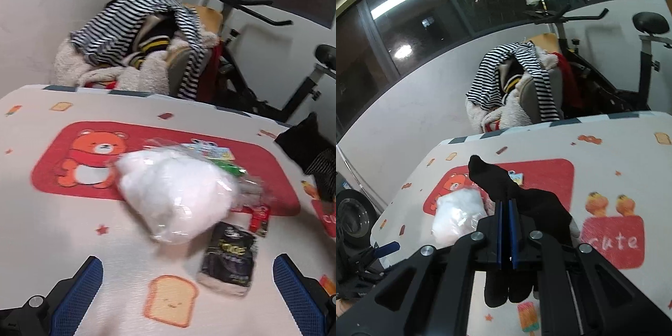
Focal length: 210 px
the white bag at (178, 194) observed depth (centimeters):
17.3
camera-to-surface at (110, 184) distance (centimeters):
24.6
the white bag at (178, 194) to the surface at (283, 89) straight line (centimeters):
122.8
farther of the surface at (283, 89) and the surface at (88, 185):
surface at (283, 89)
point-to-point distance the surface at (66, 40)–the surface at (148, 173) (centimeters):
89.0
